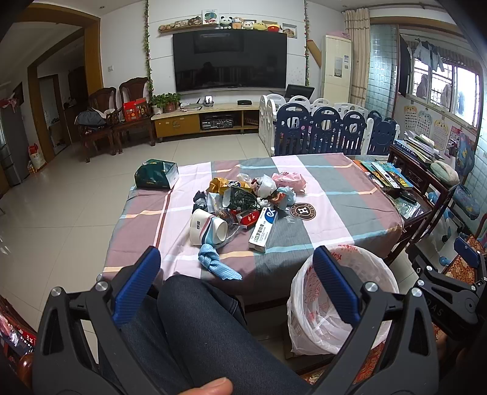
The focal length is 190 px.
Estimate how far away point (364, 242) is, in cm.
42.9
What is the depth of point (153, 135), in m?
2.324
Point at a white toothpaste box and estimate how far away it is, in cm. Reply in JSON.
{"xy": [264, 228], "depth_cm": 45.1}
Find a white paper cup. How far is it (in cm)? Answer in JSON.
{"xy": [207, 226], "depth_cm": 42.1}
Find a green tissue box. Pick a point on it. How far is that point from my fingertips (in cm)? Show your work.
Where the fingertips would meet: pixel (235, 243), depth ≈ 13.1 cm
Green tissue box: pixel (157, 174), depth ≈ 61.8 cm
Ahead = object depth - fingertip depth = 61.8 - 13.1 = 48.7 cm
Right of the fingertips ≈ -27.8 cm
Down from the fingertips ≈ -10.9 cm
Straight-line distance = √(ahead² + right² + down²) = √(48.7² + (-27.8)² + (-10.9)²) = 57.1 cm
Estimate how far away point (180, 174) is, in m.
0.719
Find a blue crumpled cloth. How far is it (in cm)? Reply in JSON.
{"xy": [217, 263], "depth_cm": 37.4}
